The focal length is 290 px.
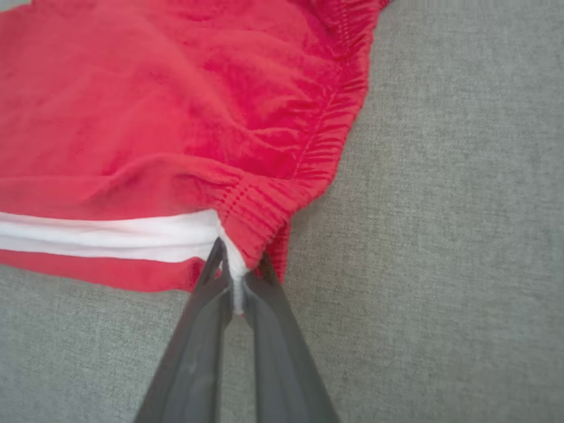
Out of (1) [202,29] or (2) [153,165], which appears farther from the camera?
(1) [202,29]

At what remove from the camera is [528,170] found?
0.354ft

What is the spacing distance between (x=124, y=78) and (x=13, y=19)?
0.110m

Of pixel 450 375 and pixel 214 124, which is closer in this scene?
pixel 450 375

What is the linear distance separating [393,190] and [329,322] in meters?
0.052

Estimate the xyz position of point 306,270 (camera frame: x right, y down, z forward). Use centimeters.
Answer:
(0.8, 2.1, 10.4)

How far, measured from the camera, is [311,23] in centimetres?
13.2

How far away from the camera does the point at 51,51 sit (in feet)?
0.480

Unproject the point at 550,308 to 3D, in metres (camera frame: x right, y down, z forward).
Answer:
(0.081, 0.030, 0.094)

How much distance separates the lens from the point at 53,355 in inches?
4.17

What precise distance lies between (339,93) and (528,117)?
0.070 metres

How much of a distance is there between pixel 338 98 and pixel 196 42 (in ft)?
0.240

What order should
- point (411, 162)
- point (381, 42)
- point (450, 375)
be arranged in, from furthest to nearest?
1. point (381, 42)
2. point (411, 162)
3. point (450, 375)

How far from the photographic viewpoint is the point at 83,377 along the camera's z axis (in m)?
0.103

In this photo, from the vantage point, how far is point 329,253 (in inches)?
4.12

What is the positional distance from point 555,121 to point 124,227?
170mm

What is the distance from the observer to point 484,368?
0.298 feet

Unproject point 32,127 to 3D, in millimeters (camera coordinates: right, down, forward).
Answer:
(-128, -44, 131)

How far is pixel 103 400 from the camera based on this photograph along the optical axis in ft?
0.328

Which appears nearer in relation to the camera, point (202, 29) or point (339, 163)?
point (339, 163)

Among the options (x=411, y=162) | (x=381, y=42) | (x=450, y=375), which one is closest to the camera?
(x=450, y=375)

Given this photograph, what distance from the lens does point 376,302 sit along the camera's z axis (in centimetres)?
9.9
